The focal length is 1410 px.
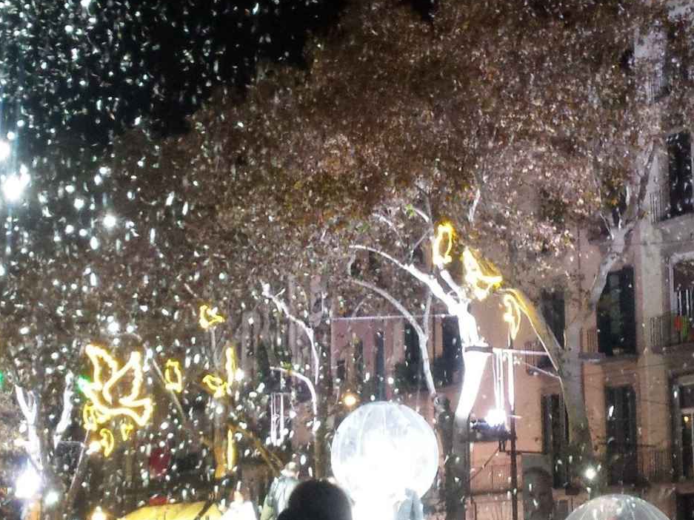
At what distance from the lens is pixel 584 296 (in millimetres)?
31615

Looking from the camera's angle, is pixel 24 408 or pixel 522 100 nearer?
pixel 522 100

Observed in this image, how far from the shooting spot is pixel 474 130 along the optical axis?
70.2 ft

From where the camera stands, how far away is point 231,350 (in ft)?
74.8

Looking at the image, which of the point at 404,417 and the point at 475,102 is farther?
the point at 475,102

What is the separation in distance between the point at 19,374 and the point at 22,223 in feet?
11.2

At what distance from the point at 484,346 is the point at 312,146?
444 centimetres

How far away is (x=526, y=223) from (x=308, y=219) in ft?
11.9

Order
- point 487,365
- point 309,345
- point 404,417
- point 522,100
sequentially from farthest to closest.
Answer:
point 487,365 > point 309,345 > point 522,100 > point 404,417

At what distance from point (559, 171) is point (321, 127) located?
3.71 metres

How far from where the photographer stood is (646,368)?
32946 millimetres

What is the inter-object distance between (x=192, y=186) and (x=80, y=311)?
321 cm

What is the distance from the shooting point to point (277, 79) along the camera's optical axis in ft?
80.1

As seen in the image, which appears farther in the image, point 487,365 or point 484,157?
point 487,365

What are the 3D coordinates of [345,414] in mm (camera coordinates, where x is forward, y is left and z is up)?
(28077, 32, -3080)

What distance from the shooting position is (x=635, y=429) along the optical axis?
33178 mm

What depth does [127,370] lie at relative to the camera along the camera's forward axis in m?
15.2

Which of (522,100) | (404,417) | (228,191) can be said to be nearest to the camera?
(404,417)

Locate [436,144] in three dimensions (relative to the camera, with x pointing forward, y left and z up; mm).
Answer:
(21379, -1343, 1741)

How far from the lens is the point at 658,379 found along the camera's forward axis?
32522 mm

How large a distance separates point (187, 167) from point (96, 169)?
220 cm

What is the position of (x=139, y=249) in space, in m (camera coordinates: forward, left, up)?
(27.05, 4.01, 0.20)

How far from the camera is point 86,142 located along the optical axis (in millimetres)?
28627
